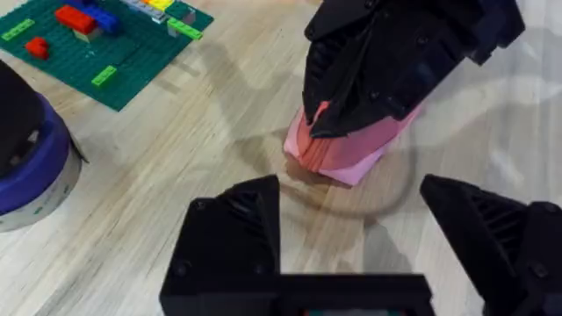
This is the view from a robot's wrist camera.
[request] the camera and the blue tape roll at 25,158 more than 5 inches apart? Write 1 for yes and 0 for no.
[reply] 1
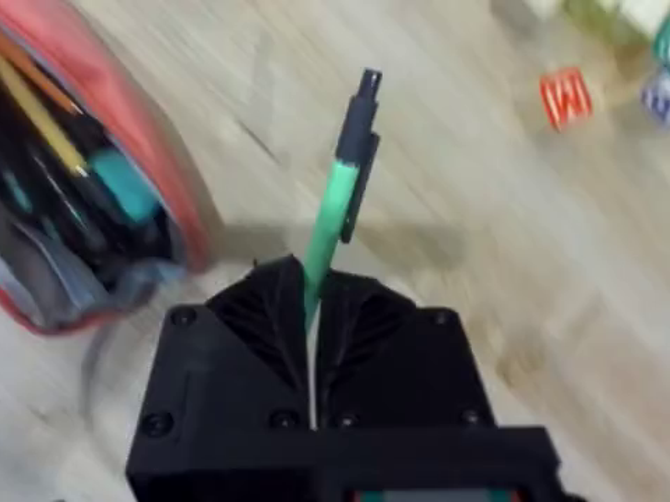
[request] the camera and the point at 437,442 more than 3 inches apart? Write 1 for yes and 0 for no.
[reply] 1
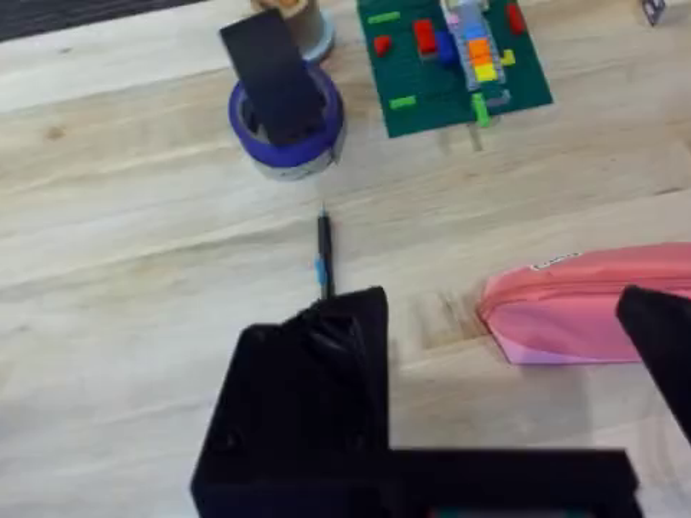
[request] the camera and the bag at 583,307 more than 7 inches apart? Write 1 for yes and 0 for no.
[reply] 1
